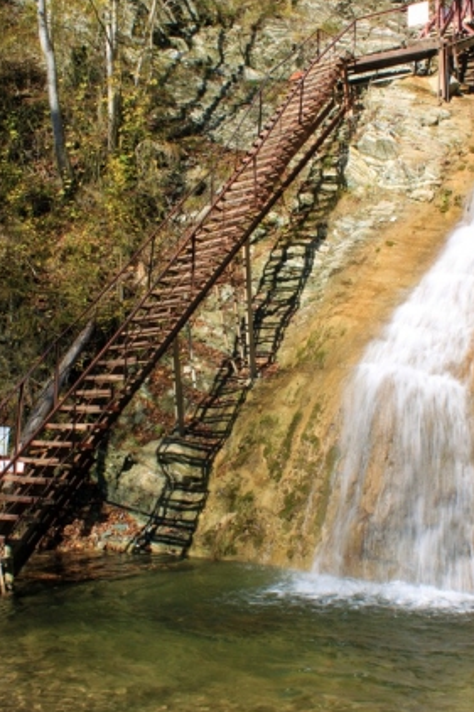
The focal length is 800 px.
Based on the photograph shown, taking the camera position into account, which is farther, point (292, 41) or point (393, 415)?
point (292, 41)

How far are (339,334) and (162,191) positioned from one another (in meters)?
7.48

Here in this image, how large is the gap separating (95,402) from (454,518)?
704cm

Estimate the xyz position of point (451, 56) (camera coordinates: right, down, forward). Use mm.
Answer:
(5644, -7890, 20873)

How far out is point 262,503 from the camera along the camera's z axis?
13428 mm

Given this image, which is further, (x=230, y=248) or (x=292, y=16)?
(x=292, y=16)

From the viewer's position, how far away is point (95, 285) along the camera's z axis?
1792 cm

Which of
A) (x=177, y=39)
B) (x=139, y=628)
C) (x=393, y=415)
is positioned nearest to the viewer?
(x=139, y=628)

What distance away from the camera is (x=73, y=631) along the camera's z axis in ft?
30.9

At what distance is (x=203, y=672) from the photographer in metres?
7.95

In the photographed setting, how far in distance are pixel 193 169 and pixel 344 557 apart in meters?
12.8

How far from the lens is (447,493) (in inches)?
450

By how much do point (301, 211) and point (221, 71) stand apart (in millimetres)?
7568

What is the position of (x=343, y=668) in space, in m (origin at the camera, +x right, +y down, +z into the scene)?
(1.05, 3.09, 7.95)

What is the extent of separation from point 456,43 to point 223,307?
31.9ft

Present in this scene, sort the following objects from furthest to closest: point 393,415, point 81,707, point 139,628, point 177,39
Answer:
point 177,39 > point 393,415 > point 139,628 > point 81,707

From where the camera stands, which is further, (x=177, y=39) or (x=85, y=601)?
(x=177, y=39)

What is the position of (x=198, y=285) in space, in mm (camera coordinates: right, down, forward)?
(-716, -1299, 14874)

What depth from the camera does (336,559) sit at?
11.8m

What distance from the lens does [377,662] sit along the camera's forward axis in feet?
26.6

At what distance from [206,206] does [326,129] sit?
12.5 ft

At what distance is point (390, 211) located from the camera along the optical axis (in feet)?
59.9

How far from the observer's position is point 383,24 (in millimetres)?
24677
